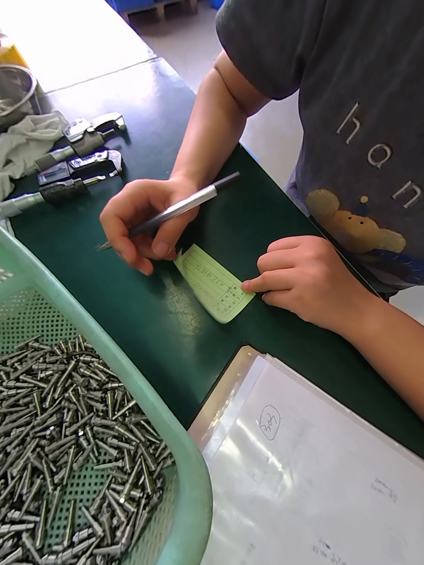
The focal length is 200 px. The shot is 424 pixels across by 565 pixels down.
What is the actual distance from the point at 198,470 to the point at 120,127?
16.41 inches

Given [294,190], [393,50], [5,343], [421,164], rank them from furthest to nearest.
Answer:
[294,190] > [5,343] > [421,164] > [393,50]

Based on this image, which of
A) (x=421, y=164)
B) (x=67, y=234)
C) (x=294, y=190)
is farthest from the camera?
(x=294, y=190)

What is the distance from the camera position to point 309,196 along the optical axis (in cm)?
22.7

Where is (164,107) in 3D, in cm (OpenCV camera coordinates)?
(-8.1, -29.7, 34.2)

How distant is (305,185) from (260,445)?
25.7 cm

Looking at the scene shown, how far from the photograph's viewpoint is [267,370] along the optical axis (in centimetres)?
17.7

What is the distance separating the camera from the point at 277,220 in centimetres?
26.9

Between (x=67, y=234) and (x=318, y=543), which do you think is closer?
(x=318, y=543)

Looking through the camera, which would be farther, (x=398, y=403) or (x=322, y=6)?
(x=398, y=403)

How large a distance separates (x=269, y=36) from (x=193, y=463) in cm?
31.4

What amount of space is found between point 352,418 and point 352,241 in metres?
0.168

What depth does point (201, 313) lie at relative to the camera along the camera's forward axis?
0.717 ft

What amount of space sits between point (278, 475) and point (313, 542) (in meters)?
0.041

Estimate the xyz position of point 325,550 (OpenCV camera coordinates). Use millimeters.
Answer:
(75, 178, 133)

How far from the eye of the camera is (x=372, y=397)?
182mm

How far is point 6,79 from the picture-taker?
11.98 inches

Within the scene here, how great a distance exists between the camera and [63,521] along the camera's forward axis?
15.1cm

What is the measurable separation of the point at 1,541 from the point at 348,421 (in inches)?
10.49

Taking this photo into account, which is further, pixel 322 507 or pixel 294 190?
pixel 294 190

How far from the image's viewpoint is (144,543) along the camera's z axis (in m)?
0.132

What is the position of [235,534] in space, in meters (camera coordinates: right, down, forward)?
(0.016, 0.173, 0.138)

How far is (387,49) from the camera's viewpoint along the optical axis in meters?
0.130
